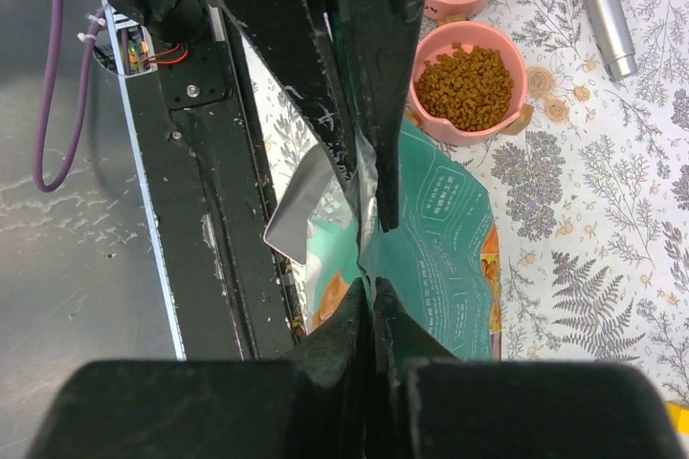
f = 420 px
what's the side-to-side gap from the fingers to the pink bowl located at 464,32 right 0.099 metres
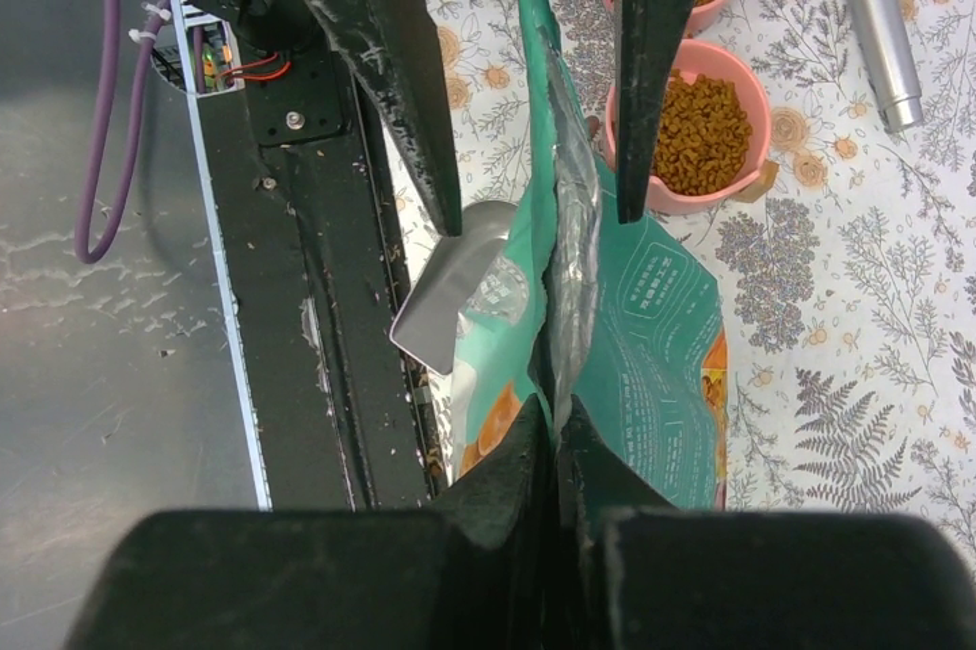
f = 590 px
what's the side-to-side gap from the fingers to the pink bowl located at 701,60 right 0.113 metres
